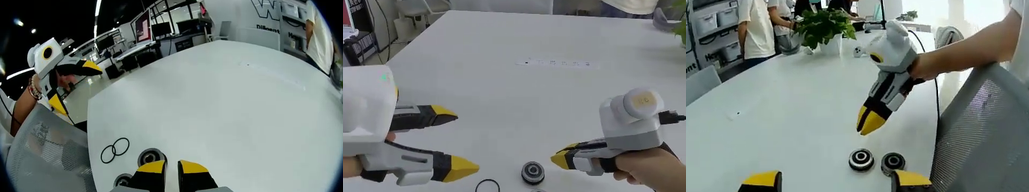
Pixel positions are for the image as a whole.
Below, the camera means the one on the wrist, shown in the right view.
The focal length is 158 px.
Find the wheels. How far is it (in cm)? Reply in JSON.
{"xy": [861, 159], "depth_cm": 25.6}
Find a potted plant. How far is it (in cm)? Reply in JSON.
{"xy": [822, 24], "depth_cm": 79.7}
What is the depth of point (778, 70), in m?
0.836
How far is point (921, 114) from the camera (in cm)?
36.1
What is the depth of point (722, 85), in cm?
81.6
